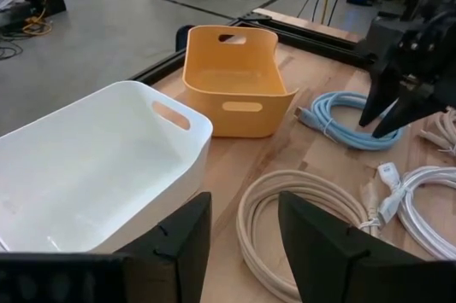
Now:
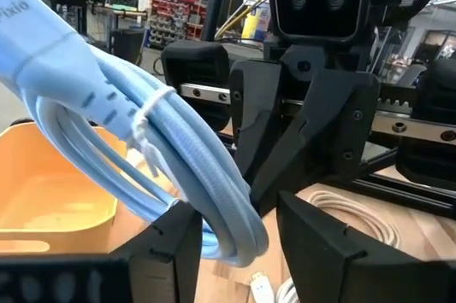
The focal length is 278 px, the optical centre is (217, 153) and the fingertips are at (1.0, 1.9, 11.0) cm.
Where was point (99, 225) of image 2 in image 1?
[288, 96]
